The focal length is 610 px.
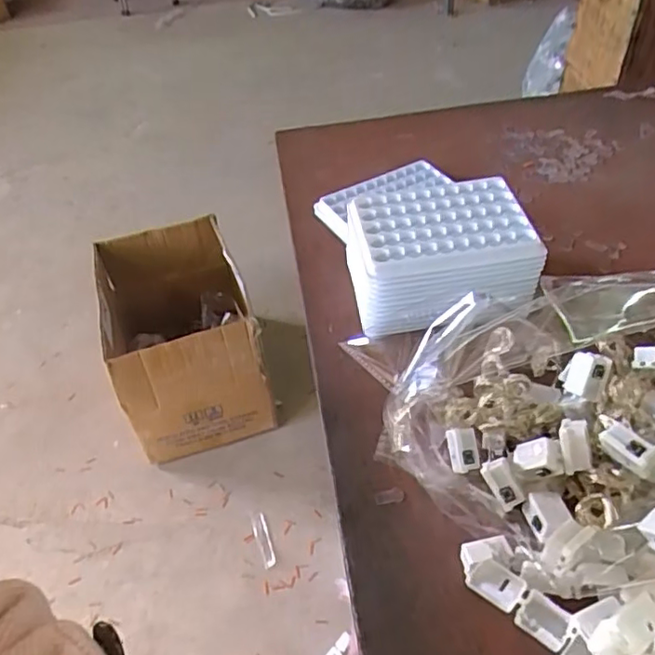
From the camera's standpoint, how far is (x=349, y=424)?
418 millimetres

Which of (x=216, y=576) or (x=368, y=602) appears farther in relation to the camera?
(x=216, y=576)

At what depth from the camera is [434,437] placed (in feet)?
1.239

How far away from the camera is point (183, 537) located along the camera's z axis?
1.128m

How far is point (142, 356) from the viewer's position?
105.6cm

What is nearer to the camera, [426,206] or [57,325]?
[426,206]

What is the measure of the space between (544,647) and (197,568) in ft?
2.939

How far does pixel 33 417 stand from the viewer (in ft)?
4.431

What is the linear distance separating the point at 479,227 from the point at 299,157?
0.317 meters

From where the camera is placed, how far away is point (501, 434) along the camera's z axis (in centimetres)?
37.9

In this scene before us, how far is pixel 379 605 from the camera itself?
334mm

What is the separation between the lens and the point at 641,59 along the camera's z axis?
1.241 m

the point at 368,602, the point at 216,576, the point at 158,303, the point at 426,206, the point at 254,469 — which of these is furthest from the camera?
the point at 158,303

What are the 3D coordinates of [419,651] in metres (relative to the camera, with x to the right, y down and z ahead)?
(0.047, 0.168, 0.314)

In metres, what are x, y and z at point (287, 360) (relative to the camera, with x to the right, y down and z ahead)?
(-0.100, 0.083, 1.532)

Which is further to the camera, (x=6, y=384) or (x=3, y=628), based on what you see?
(x=6, y=384)

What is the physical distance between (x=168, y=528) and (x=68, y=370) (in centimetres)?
51.7

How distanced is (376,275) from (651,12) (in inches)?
43.44

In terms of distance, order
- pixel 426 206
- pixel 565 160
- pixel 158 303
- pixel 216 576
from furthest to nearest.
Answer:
1. pixel 158 303
2. pixel 216 576
3. pixel 565 160
4. pixel 426 206

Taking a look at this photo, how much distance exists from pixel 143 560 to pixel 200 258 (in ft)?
2.058

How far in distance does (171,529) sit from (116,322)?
0.473 metres

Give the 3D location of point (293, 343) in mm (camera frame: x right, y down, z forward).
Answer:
(-86, 41, 1530)

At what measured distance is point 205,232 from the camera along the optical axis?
4.333 ft
